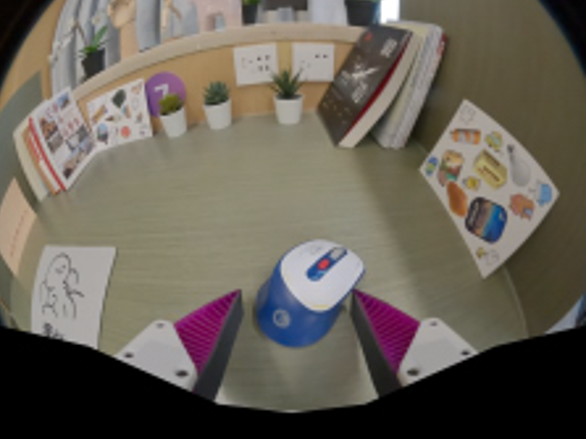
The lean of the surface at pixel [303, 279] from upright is 87°.
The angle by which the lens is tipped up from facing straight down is 41°.
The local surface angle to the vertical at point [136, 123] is 10°.
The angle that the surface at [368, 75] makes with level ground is 63°.
